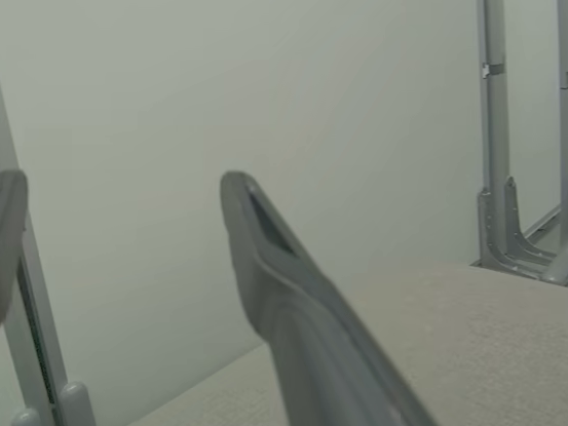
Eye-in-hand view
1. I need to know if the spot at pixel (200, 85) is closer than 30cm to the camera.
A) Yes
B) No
B
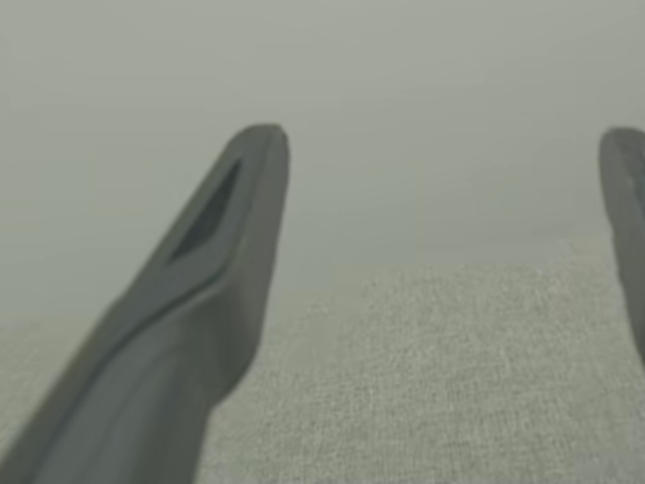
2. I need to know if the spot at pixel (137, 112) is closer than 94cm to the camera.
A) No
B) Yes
B
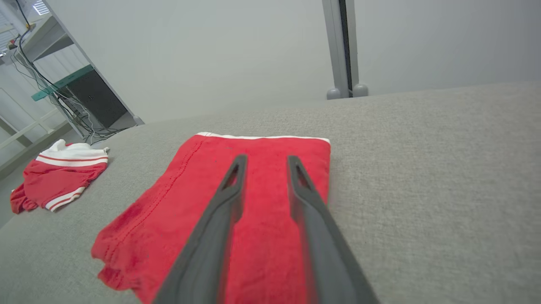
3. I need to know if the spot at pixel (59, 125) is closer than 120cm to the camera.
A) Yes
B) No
B
